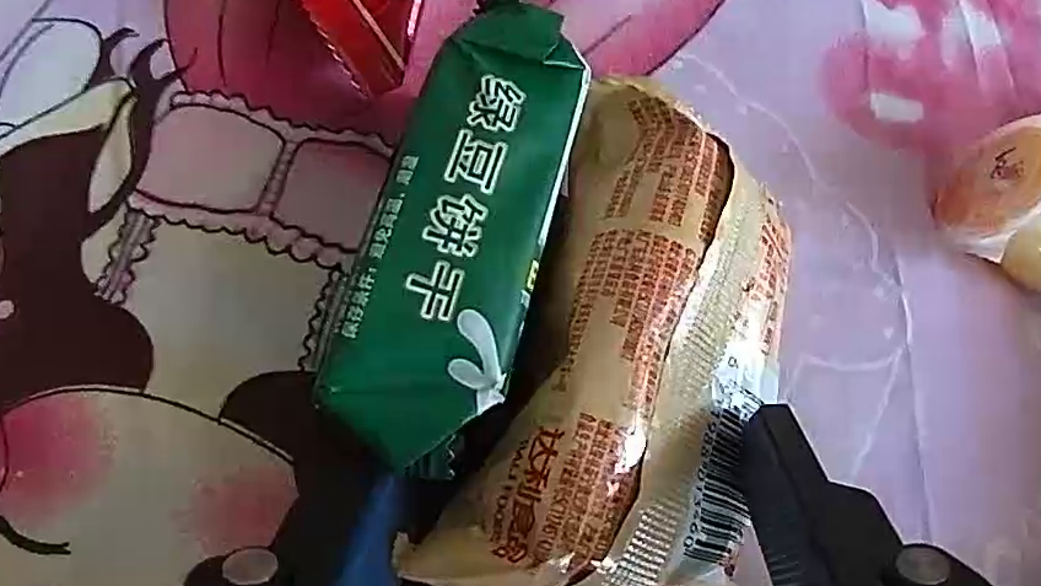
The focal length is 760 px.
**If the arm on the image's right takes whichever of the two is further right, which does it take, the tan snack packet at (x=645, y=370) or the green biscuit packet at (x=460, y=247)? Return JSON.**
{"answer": "the tan snack packet"}

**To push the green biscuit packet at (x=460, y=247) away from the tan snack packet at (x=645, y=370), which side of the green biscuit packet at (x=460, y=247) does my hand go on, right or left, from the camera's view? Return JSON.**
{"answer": "right"}

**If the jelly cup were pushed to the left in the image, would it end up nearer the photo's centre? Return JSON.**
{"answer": "yes"}

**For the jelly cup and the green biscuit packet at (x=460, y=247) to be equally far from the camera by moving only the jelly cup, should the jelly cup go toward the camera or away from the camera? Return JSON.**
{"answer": "toward the camera"}

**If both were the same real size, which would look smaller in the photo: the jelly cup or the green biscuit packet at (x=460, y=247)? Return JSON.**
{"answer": "the jelly cup"}

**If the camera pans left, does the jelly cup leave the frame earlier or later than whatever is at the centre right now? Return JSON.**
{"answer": "earlier"}

